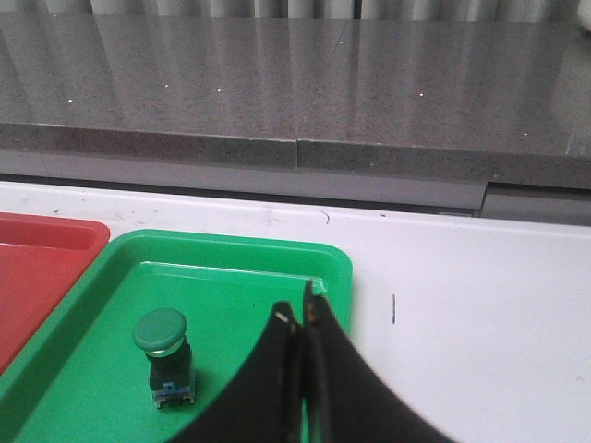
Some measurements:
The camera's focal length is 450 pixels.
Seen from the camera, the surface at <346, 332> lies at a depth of 15.4 inches.
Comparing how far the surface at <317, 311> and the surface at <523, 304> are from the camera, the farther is the surface at <523, 304>.
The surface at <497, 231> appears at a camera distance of 21.2 inches.
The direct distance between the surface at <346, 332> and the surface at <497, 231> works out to 10.1 inches.
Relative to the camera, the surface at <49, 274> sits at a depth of 19.3 inches.
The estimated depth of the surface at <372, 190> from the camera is 22.8 inches.
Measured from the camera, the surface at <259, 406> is 2.8 inches away.
